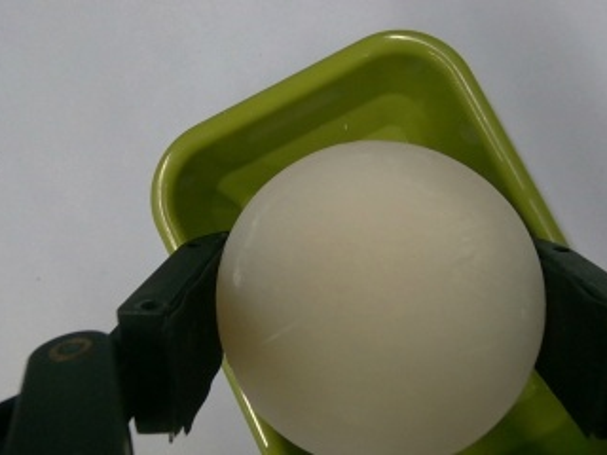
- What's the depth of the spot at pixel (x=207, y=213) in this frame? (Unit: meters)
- roughly 0.127m
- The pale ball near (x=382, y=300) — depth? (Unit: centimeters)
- roughly 7.2cm
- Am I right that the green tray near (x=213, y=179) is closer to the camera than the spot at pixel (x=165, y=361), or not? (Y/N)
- N
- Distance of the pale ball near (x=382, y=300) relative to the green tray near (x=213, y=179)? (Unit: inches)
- roughly 2.8in
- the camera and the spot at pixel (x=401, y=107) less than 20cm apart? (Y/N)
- Y
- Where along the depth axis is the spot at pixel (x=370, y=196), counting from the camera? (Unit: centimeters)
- roughly 7.4cm
